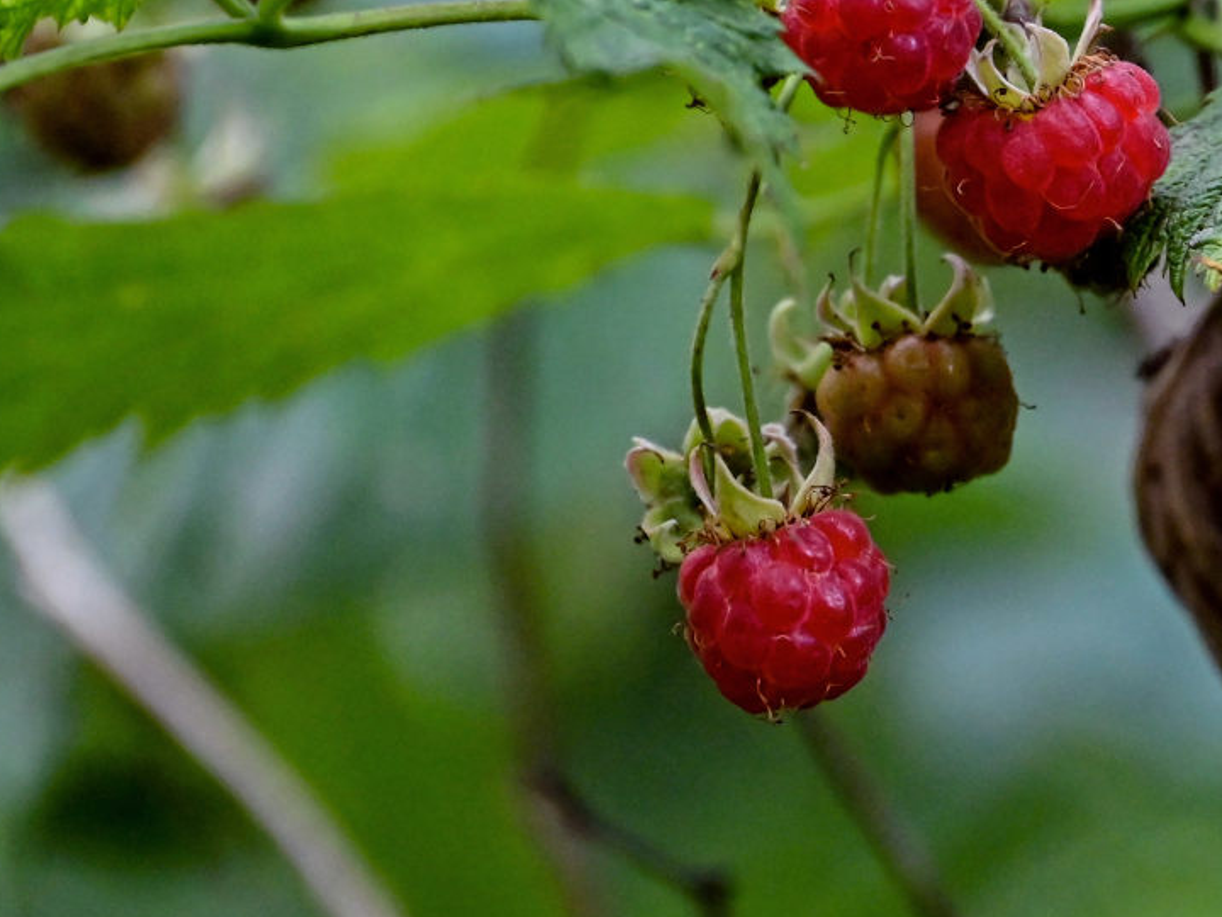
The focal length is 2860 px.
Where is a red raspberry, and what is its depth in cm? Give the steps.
Pixel: (1058, 160)
Endpoints: (959, 204), (1158, 114)
Size in the image = √((1158 - 959)² + (204 - 114)²) = 218 px
Real size ≈ 1.4 cm
Depth = focal length × real size / size in the image = 2860 × 1.4 / 218 = 18.4 cm
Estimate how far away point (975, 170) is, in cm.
18.8
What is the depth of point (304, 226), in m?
0.254
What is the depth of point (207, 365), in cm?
25.9
